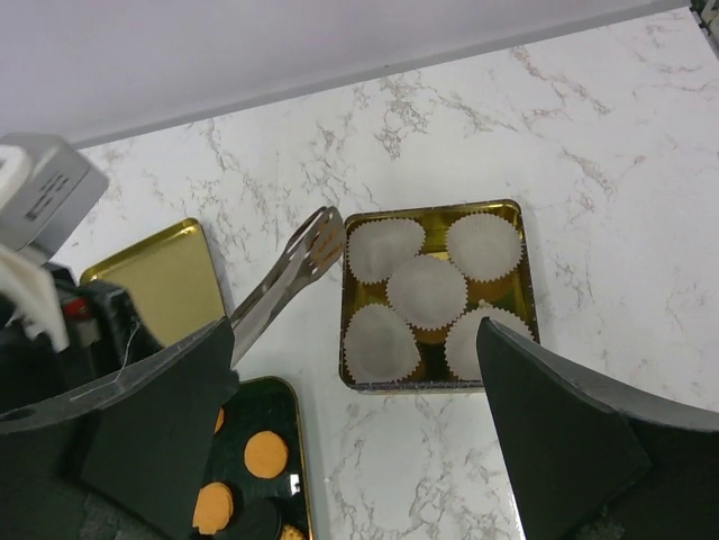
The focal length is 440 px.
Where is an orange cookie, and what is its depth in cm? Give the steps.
Position in the image: (265, 450)
Opposite edges: (249, 439), (281, 471)
Apparent span = √((281 - 249)² + (471 - 439)²) = 45 px
Actual span ≈ 4.3 cm
Depth = focal length · actual span / apparent span = 440 · 4.3 / 45 = 42.0 cm
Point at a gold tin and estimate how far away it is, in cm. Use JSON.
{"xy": [510, 293], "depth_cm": 40.2}
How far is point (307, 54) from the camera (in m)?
0.59
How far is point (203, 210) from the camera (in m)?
0.56
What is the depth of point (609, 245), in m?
0.43
